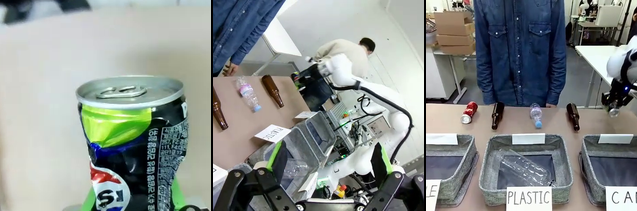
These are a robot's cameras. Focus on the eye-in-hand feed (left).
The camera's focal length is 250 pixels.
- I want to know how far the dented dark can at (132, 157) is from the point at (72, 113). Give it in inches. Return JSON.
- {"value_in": 5.6}
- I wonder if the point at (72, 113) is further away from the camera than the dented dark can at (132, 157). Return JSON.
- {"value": true}
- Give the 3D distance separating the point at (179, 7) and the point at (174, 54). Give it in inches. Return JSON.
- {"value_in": 1.7}
